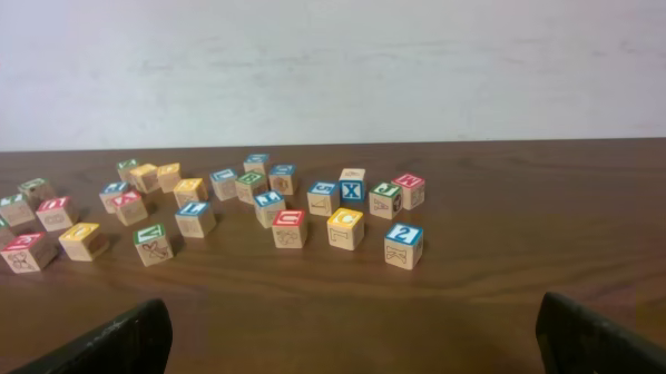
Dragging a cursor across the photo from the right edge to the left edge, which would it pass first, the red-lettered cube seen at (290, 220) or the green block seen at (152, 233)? the red-lettered cube
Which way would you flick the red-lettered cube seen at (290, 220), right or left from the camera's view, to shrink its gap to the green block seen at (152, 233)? left
